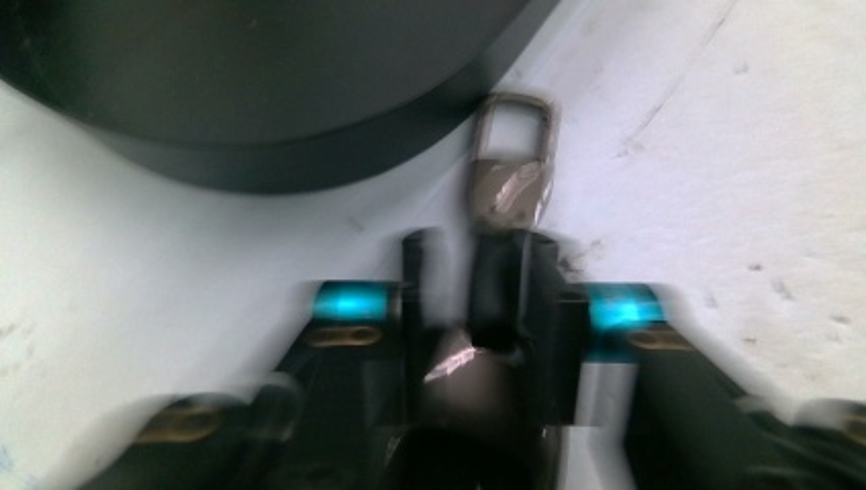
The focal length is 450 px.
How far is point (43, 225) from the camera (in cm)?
11.2
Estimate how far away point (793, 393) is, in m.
0.112
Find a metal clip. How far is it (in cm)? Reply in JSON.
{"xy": [513, 178], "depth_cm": 11.2}
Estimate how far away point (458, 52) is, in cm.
12.9
